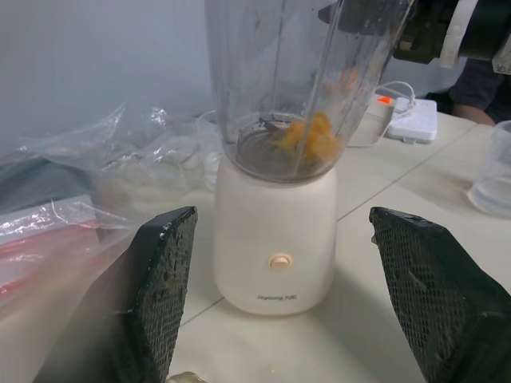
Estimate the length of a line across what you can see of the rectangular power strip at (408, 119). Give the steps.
Physical size ≈ 9.1 cm
Endpoints: (391, 118), (437, 123)
Apparent size = √((437 − 391)² + (123 − 118)²) = 46 px
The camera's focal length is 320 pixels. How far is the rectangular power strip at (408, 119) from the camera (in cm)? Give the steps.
Depth = focal length × physical size ÷ apparent size = 320 × 9.1 ÷ 46 = 63.3 cm
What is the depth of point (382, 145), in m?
0.605
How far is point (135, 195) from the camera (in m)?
0.461
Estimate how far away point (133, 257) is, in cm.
6.7
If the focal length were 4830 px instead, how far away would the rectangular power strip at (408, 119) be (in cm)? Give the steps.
Depth = focal length × physical size ÷ apparent size = 4830 × 9.1 ÷ 46 = 955.5 cm
